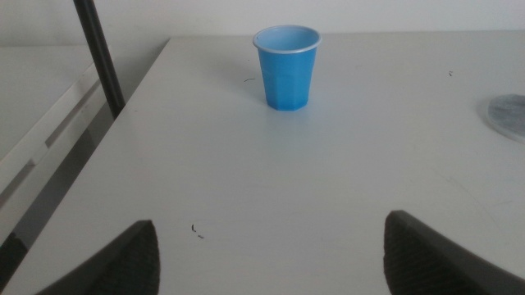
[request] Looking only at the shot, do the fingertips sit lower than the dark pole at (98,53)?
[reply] Yes.
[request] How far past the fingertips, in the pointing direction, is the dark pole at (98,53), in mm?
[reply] 318 millimeters forward.
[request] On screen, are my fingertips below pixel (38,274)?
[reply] No.
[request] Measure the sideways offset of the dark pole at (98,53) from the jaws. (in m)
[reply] Approximately 0.182 meters to the left.
